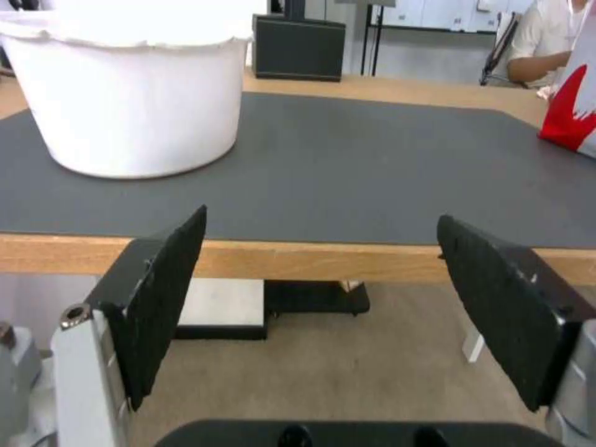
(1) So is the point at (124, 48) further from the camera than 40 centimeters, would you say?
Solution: No
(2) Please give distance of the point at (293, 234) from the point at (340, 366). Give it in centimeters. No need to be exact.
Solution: That's roughly 97 centimeters.
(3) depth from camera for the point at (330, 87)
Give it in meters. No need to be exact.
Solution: Approximately 0.67 meters.
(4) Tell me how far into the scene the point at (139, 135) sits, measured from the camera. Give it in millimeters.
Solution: Approximately 271 millimeters.
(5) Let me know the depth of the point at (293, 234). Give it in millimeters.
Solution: It's roughly 256 millimeters from the lens.
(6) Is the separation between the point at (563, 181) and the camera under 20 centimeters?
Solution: No
